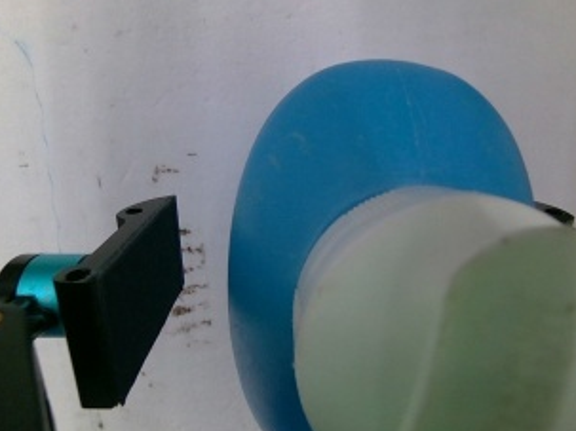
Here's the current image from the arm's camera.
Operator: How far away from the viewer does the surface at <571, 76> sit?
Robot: approx. 219 mm
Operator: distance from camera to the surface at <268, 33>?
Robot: approx. 211 mm
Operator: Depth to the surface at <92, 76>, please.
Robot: approx. 212 mm
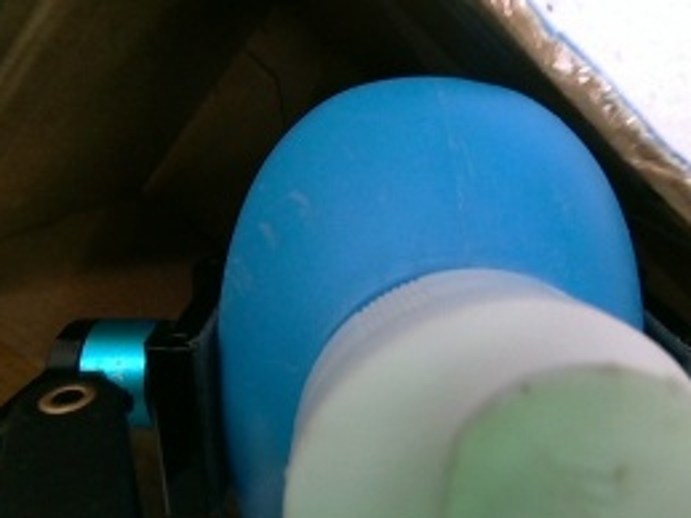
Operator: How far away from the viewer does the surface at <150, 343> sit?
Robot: approx. 85 mm
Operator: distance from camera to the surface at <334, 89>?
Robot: approx. 224 mm
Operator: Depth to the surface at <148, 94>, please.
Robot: approx. 160 mm
